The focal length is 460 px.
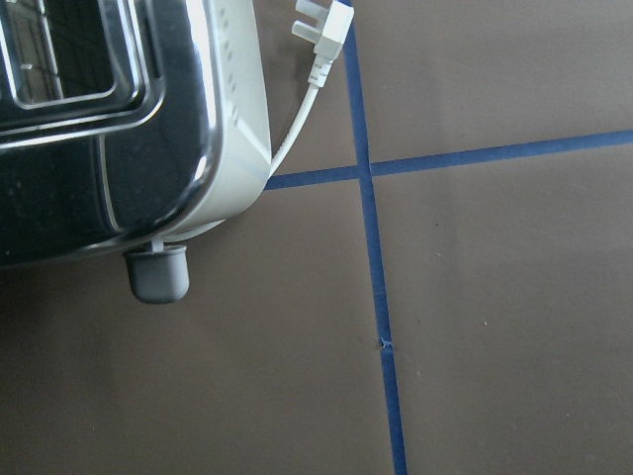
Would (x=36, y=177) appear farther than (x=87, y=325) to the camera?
No

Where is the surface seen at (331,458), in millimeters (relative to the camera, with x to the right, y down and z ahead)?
(12, 173, 364)

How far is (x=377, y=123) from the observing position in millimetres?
337

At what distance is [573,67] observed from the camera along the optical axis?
0.331m

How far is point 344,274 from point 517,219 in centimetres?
13.5

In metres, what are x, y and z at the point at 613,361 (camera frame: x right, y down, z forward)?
(0.229, 0.094, 0.353)

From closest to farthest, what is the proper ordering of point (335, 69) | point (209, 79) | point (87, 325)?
point (209, 79) → point (335, 69) → point (87, 325)

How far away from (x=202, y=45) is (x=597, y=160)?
1.001ft

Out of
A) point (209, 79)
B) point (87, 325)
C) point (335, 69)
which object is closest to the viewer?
point (209, 79)

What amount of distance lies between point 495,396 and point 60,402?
341 millimetres

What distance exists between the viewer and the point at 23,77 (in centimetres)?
15.6

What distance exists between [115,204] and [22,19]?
6.9cm

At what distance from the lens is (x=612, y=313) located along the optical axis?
0.349 meters

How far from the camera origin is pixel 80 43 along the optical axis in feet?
0.512

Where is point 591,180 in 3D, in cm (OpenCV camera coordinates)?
(20.3, -4.4, 33.9)

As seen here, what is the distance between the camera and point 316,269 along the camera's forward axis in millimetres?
349

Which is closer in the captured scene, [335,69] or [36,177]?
[36,177]

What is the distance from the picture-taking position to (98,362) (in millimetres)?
360

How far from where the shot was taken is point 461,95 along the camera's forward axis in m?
0.334

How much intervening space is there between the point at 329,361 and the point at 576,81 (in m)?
0.275

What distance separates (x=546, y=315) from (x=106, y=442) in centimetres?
35.9

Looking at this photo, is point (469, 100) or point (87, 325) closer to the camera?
point (469, 100)

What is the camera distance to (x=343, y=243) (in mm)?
347
